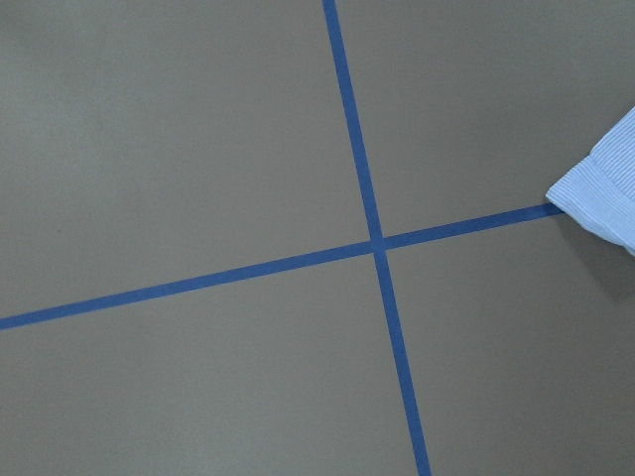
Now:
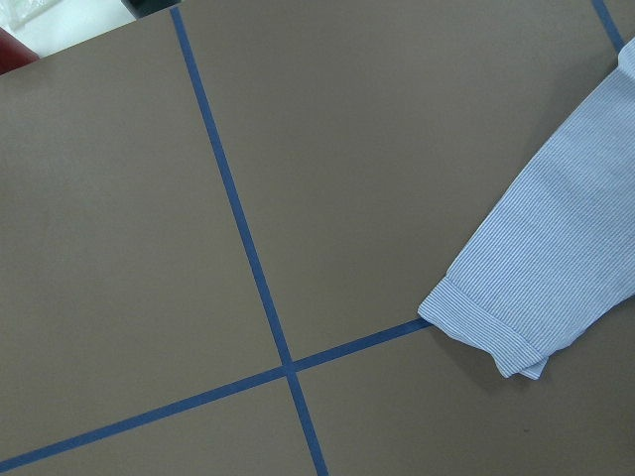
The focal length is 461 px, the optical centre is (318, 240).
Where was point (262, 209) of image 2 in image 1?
[368, 51]
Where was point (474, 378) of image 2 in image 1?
[603, 281]
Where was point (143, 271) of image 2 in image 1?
[215, 112]
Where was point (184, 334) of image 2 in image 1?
[258, 192]
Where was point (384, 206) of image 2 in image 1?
[523, 62]
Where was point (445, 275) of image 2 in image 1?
[589, 154]
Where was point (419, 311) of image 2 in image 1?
[548, 195]
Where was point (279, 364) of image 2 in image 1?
[367, 239]
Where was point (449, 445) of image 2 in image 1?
[559, 354]
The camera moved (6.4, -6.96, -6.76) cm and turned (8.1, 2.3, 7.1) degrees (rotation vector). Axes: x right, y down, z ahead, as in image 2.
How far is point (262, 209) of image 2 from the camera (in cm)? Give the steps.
Match in image 1: (368, 51)
Lens distortion: small
Without the rotation = (368, 51) rotated by (-8.1, -2.3, -7.1) degrees = (329, 120)
Parallax in y = 120 - 209 = -89 px
Pixels from centre = 120 - 240 = -120 px
Depth = (focal length * move down - pixels from centre * move ahead) / parallax = (461 * (-6.96) - (-120) * (-6.76)) / (-89) = (-3208.56 - 811.2) / (-89) = -4019.76 / (-89) = 45.2 cm
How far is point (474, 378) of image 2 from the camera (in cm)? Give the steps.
Match in image 1: (603, 281)
Lens distortion: small
Without the rotation = (603, 281) rotated by (-8.1, -2.3, -7.1) degrees = (589, 311)
Parallax in x = 589 - 474 = 115 px
Pixels from centre = 589 - 318 = 271 px
Depth = (focal length * move right - pixels from centre * move ahead) / parallax = (461 * 6.4 - 271 * (-6.76)) / 115 = (2950.4 - (-1831.96)) / 115 = 4782.36 / 115 = 41.6 cm
